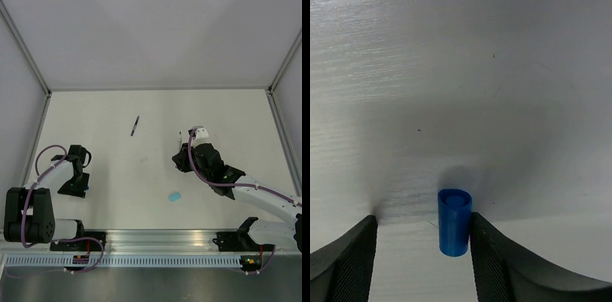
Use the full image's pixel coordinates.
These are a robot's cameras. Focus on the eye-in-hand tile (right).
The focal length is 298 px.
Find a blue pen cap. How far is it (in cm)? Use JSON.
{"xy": [454, 222], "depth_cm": 13.5}
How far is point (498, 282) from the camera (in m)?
0.083
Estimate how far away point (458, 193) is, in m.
0.140
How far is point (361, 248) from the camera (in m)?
0.110
